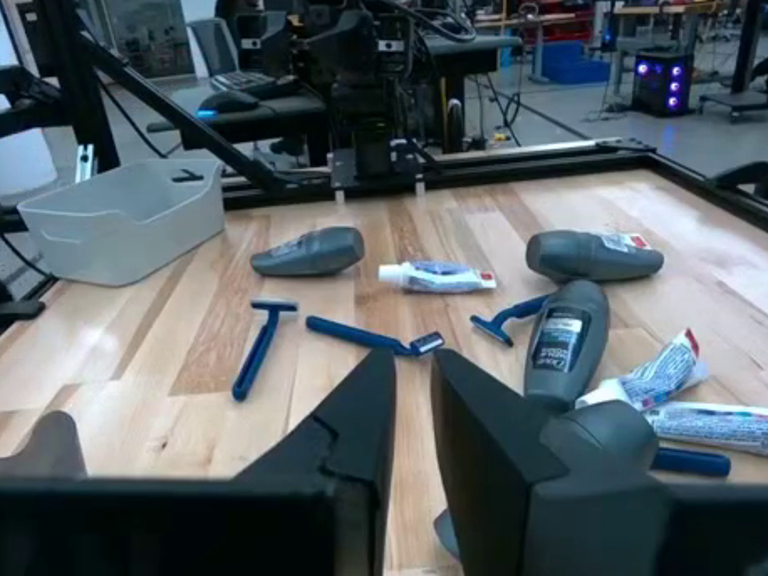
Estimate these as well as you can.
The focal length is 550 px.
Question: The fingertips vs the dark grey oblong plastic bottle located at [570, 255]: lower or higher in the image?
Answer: lower

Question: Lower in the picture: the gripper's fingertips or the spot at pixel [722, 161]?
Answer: the gripper's fingertips

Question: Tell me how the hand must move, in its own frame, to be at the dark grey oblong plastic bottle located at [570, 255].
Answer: right 16.2 cm, then down 8.6 cm, then forward 33.4 cm

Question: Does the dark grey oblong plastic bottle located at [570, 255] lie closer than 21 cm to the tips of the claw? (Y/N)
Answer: N

